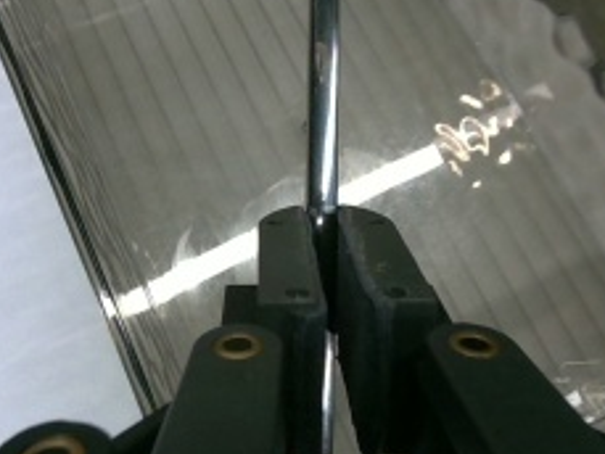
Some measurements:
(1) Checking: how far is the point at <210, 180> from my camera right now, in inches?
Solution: 7.9 inches
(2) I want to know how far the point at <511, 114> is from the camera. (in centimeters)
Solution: 21.4 centimeters
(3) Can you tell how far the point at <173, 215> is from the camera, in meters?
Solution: 0.196 meters
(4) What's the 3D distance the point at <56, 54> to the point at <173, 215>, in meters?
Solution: 0.078 meters
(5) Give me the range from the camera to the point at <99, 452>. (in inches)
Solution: 2.2 inches
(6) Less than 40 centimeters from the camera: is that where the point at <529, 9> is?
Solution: yes
